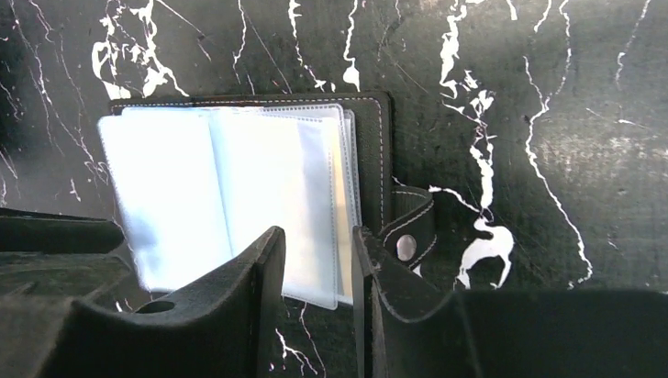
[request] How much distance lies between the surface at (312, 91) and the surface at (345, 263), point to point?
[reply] 8.0 cm
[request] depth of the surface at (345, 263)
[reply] 18.5 cm
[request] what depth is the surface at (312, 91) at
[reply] 17.6 cm
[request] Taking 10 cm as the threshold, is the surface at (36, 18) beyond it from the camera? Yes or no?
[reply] yes
